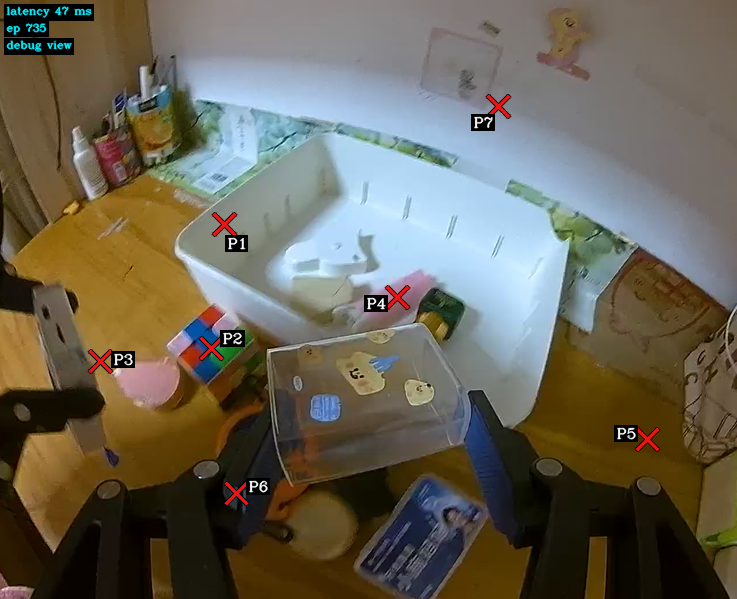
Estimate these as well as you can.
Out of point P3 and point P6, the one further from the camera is point P3.
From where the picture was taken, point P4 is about 13.0 inches away.
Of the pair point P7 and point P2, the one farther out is point P7.
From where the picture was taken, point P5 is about 10.4 inches away.
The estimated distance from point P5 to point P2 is 16.6 inches.
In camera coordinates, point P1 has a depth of 12.8 inches.
